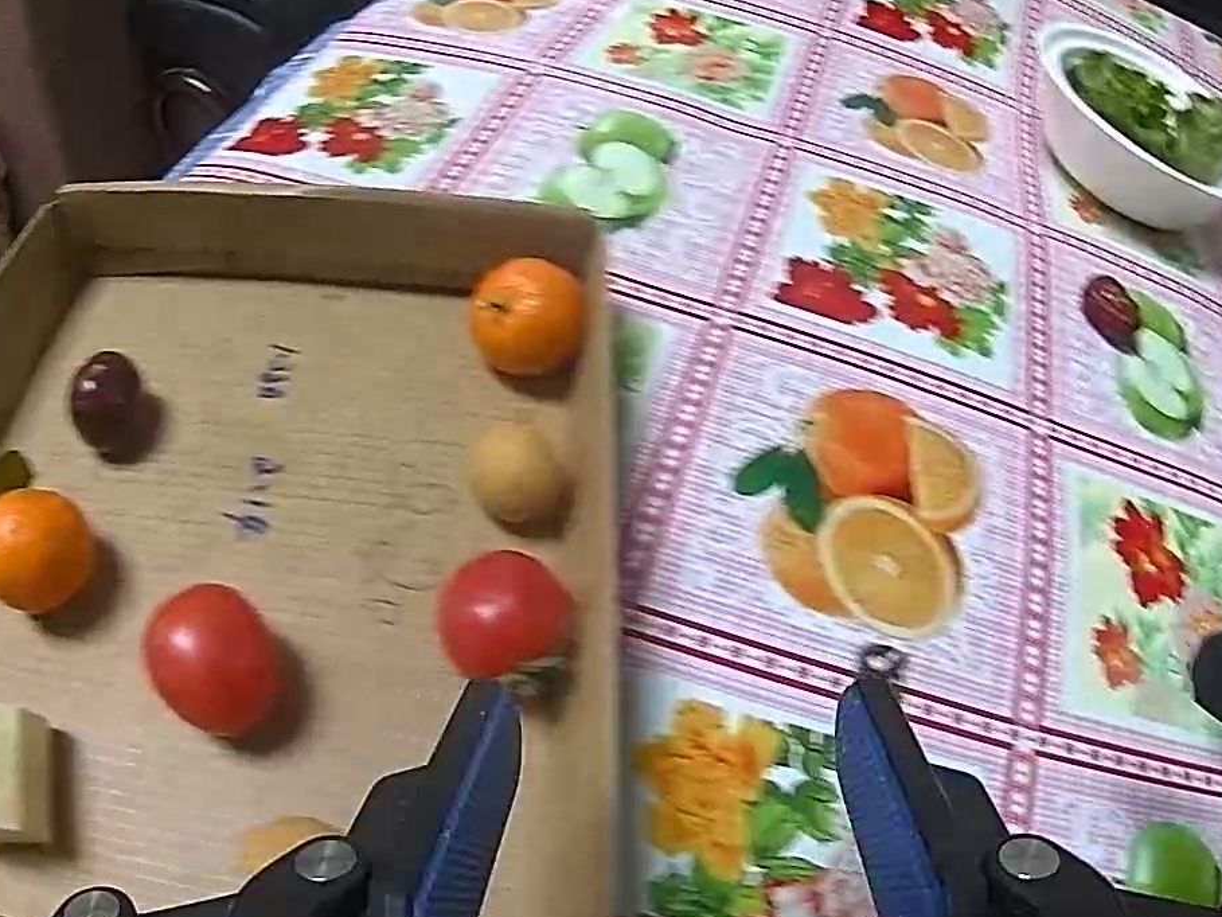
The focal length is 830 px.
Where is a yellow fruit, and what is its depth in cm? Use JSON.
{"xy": [891, 570], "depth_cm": 24.1}
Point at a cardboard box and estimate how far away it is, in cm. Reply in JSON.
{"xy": [295, 334], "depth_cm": 24.8}
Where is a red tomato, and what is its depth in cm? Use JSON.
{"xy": [213, 656], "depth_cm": 15.9}
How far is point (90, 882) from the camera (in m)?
0.14
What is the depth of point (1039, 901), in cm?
6.9
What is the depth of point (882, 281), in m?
0.31
